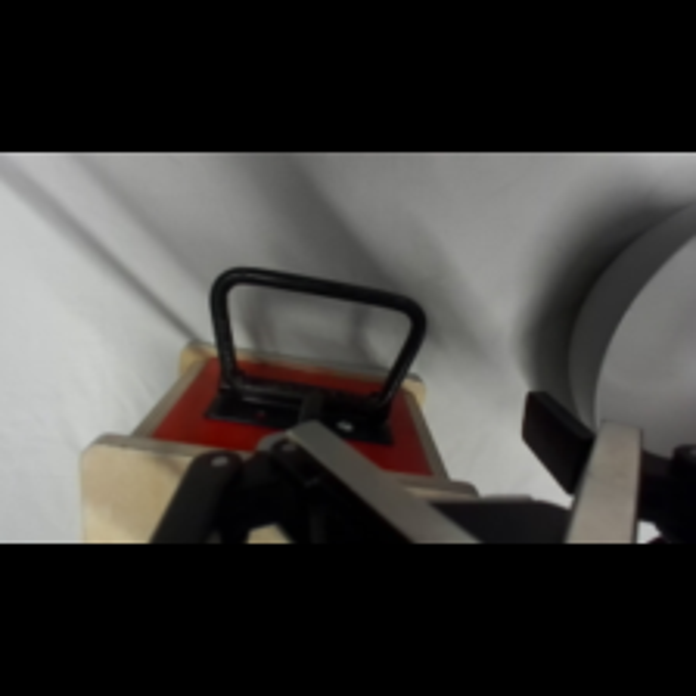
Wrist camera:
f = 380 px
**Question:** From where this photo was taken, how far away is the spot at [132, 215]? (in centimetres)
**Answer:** The camera is 20.1 centimetres from the spot at [132, 215].

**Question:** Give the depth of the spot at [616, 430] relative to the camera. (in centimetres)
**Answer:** I'd say 10.8 centimetres.

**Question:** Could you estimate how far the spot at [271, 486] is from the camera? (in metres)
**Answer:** Approximately 0.102 metres.

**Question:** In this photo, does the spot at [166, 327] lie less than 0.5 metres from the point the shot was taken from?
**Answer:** yes

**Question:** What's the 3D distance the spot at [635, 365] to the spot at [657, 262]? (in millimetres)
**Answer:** Roughly 98 millimetres.

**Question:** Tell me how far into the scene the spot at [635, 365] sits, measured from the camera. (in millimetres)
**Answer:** Roughly 241 millimetres from the viewpoint.

